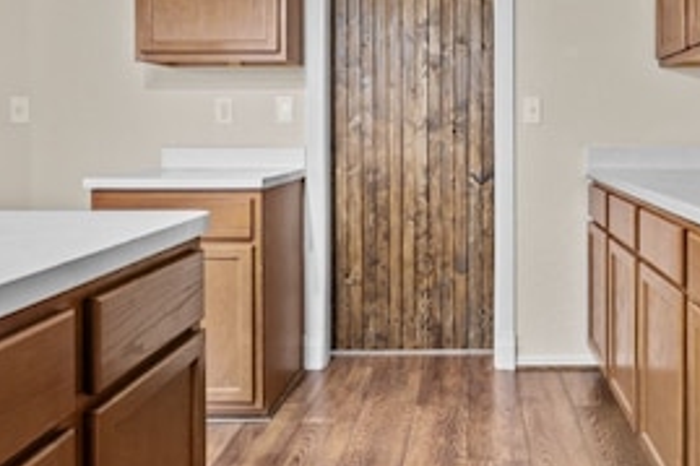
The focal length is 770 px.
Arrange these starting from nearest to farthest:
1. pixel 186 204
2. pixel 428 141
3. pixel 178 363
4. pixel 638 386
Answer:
1. pixel 178 363
2. pixel 638 386
3. pixel 186 204
4. pixel 428 141

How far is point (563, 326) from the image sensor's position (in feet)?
11.2

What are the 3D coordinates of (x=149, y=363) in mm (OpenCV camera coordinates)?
(-331, 211, 1444)

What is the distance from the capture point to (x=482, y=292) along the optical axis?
3658mm

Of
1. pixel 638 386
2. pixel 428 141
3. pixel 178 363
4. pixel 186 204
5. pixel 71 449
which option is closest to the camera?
pixel 71 449

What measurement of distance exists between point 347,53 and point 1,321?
2716mm

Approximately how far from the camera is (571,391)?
3138 mm

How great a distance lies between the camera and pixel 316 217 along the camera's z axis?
3.49 m

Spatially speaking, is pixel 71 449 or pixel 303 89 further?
pixel 303 89

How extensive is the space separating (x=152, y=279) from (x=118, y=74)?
2.43 m

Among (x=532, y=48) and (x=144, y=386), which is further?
(x=532, y=48)

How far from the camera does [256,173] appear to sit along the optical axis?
3.07 metres

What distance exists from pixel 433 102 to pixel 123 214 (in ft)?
6.99

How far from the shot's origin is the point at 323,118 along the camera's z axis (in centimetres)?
342

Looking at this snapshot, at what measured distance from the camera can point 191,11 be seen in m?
3.13

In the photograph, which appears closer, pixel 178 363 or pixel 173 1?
pixel 178 363

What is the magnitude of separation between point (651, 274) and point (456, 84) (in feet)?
5.39

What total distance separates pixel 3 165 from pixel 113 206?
1098 millimetres

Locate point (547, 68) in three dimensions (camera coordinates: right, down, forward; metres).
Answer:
(0.89, -0.73, 3.27)

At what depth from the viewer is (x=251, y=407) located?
9.93 feet

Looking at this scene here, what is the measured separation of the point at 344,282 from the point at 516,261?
83 cm

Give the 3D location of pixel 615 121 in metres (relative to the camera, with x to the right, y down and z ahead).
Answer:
(1.19, -0.50, 3.26)

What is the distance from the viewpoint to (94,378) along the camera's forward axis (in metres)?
1.25
